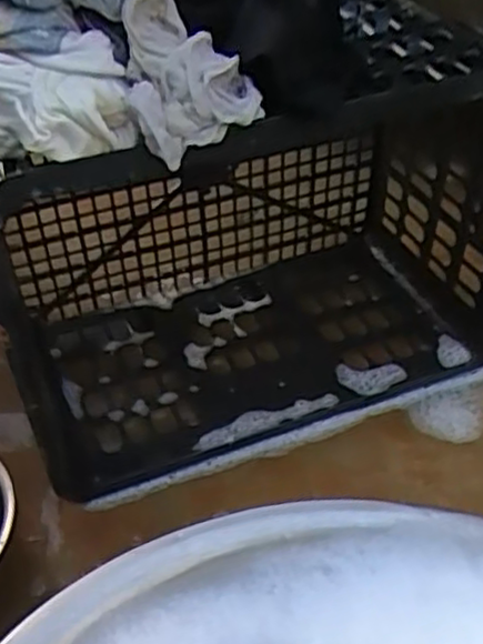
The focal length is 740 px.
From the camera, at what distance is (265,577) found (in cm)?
46.4

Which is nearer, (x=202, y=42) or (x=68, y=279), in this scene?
(x=202, y=42)

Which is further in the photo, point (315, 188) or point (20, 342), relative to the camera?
point (315, 188)

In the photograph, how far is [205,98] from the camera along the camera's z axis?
507 mm

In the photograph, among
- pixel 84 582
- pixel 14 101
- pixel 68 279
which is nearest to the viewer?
pixel 84 582

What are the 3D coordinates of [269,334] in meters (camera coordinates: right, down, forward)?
(0.032, 0.018, 0.854)

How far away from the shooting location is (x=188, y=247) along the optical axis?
0.874m

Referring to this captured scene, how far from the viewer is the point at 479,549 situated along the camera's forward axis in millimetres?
454

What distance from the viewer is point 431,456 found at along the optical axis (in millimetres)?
732

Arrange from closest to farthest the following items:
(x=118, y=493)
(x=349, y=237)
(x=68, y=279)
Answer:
(x=118, y=493), (x=68, y=279), (x=349, y=237)

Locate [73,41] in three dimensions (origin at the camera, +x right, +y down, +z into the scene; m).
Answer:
(-0.104, -0.170, 0.489)

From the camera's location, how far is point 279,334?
0.855 meters

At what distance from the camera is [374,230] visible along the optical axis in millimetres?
958

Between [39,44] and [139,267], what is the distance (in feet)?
1.311

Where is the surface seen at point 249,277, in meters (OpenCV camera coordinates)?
(0.010, -0.051, 0.926)

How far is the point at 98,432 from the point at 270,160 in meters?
0.351

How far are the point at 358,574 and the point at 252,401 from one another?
318 millimetres

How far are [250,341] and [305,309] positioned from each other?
3.40 inches

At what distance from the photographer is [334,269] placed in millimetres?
941

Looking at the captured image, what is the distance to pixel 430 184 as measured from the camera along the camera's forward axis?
0.835 metres

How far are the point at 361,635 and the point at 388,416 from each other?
1.202 ft

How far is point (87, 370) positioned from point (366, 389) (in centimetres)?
30.3

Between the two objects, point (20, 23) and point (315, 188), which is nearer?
point (20, 23)
